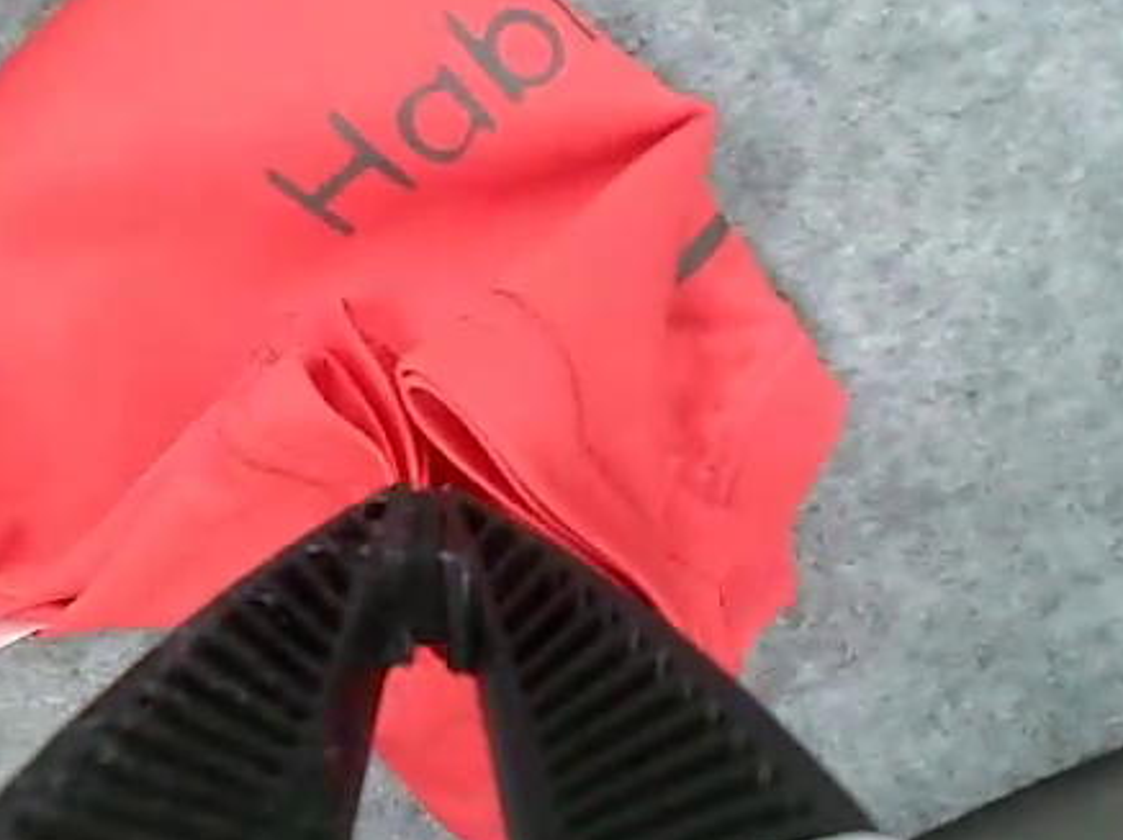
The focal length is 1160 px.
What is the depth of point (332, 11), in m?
0.172
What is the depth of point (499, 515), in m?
0.127
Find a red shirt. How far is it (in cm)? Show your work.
Position in the image: (314, 219)
Edge pixels: (107, 625), (656, 77)
Size in the image = sqrt((656 - 107)^2 + (625 - 77)^2) = 776 px
True size: about 12.3 cm
Depth = focal length * true size / size in the image = 1160 * 12.3 / 776 = 18.4 cm
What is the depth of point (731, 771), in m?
0.090
